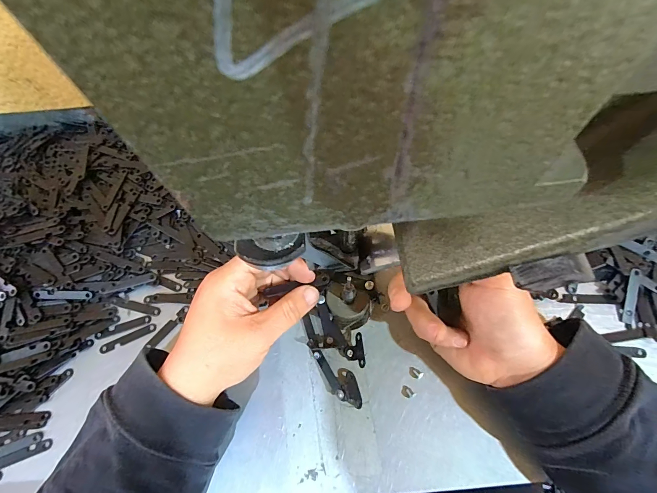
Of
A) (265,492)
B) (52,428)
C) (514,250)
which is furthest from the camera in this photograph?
(52,428)

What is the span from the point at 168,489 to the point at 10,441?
0.576 feet

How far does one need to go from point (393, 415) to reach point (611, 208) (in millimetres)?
233

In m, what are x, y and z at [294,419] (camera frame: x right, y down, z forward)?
(-0.028, 0.143, 0.275)

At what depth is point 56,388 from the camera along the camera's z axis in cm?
29.6

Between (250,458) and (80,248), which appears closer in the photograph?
(250,458)

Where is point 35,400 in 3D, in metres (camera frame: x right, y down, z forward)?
(-0.254, 0.134, 0.290)

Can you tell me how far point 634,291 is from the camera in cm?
29.4

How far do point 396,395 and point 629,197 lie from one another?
0.233 m

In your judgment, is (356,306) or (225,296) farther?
(356,306)

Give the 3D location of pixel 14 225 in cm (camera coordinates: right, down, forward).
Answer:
(-31.1, -2.0, 33.2)

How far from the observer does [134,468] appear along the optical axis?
20.7 centimetres

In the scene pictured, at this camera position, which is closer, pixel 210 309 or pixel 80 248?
pixel 210 309

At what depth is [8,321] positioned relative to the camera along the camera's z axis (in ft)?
1.001

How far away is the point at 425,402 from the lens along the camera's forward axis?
0.275 metres

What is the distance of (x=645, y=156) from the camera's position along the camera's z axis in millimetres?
91

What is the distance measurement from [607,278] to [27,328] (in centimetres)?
53.5

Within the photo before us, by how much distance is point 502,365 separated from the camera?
221mm

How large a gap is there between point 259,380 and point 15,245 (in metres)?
0.275

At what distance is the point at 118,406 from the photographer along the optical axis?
22.0 cm

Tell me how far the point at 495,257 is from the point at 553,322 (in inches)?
8.92

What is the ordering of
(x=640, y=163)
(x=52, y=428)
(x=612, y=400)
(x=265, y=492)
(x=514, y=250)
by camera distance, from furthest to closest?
(x=52, y=428), (x=265, y=492), (x=612, y=400), (x=514, y=250), (x=640, y=163)

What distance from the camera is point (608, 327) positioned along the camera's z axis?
29.2cm
